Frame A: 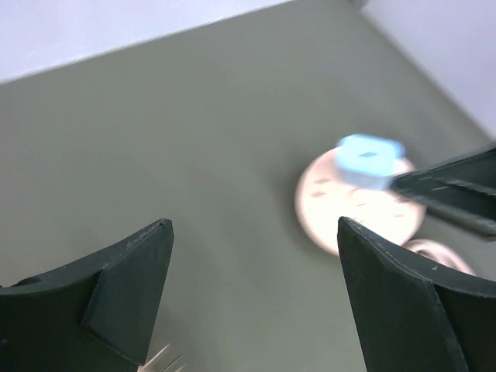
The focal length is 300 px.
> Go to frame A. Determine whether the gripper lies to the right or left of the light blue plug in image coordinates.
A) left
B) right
A) left
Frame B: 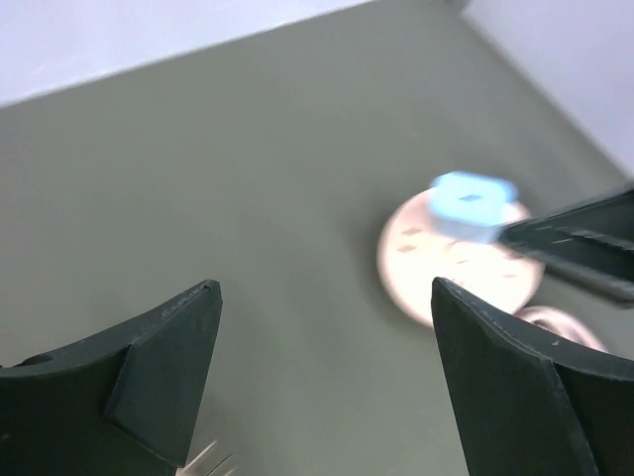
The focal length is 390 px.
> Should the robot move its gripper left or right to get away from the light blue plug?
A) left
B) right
A) left
